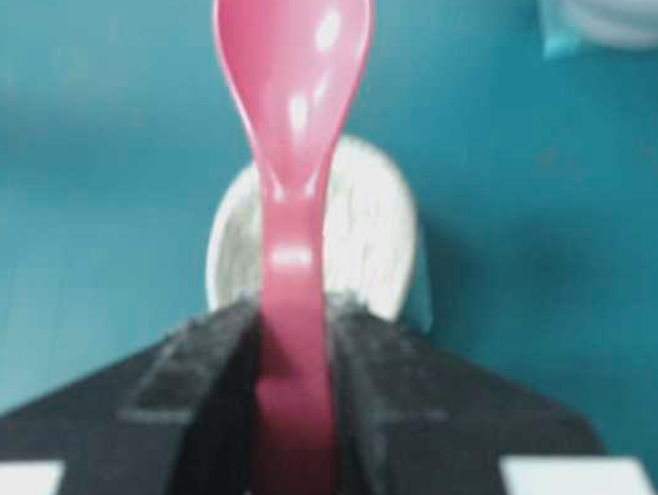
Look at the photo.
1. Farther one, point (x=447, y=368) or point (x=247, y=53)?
point (x=247, y=53)
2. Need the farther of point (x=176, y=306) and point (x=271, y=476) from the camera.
point (x=176, y=306)
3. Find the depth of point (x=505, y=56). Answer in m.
around 0.315 metres
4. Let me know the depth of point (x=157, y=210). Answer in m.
around 0.299 metres
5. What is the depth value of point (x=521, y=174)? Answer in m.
around 0.285 metres
